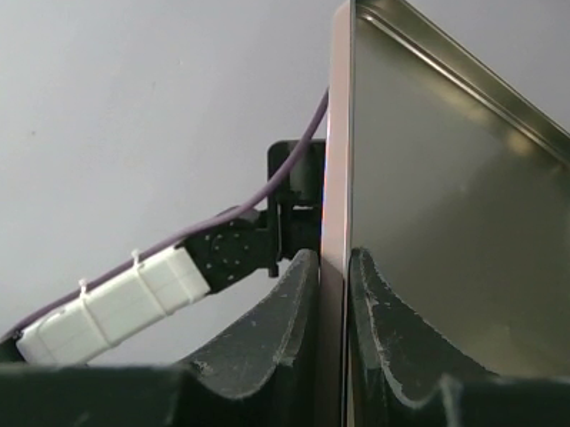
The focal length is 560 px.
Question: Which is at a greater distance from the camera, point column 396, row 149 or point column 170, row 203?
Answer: Point column 170, row 203

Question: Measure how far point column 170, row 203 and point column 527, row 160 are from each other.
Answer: 657 mm

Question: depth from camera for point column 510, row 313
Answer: 192 mm

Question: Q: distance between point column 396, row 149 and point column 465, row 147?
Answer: 41 mm

